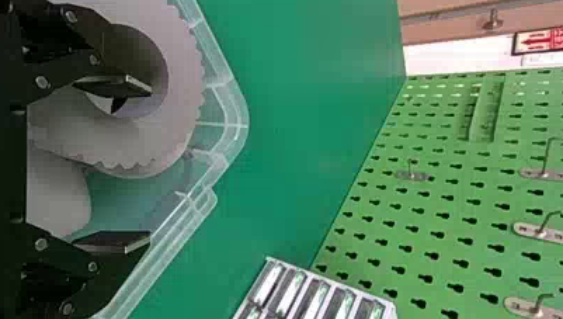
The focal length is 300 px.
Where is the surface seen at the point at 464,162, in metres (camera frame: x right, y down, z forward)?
(0.431, 0.007, 0.712)

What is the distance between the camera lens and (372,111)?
84.8cm

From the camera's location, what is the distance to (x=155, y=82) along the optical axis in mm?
192

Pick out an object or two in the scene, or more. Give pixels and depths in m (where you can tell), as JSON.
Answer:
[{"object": "gray ring", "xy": [181, 99]}, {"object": "bin wall", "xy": [228, 120], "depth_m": 0.261}]

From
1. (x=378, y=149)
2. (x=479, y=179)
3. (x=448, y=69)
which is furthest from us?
(x=448, y=69)

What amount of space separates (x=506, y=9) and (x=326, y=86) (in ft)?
4.562

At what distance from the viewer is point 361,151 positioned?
81.1cm

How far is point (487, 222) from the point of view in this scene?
23.17 inches

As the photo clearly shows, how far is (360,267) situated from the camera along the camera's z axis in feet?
2.024

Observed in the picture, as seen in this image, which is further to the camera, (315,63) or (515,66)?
(515,66)

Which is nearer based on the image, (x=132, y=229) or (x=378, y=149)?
(x=132, y=229)

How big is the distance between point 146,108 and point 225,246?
0.312 meters

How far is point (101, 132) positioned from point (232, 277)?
0.369 metres

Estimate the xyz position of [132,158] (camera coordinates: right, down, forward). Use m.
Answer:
(-0.087, -0.001, 0.176)

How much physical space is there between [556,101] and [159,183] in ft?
3.081

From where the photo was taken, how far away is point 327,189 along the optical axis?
68.7 cm

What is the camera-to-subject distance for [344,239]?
0.679 metres

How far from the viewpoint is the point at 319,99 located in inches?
24.47
